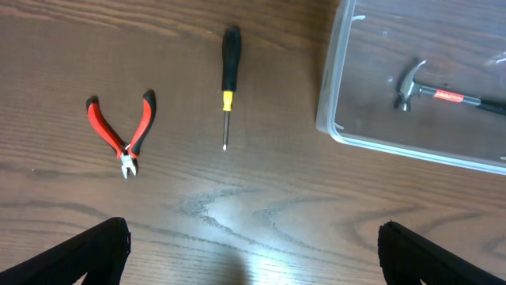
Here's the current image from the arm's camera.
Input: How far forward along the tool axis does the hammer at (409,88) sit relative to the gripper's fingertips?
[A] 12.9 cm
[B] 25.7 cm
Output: [B] 25.7 cm
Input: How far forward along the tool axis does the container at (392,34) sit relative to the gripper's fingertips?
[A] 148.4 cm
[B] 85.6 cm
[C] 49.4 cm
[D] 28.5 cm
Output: [D] 28.5 cm
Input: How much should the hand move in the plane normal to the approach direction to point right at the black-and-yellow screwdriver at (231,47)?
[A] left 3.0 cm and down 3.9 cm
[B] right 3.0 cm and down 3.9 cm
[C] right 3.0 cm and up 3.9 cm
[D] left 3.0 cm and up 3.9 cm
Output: [D] left 3.0 cm and up 3.9 cm
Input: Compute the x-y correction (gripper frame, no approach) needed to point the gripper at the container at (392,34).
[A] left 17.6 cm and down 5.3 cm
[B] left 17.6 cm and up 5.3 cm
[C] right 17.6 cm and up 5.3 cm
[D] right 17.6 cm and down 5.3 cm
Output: [C] right 17.6 cm and up 5.3 cm
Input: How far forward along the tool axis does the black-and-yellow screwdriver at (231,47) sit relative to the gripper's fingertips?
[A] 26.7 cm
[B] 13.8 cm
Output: [A] 26.7 cm
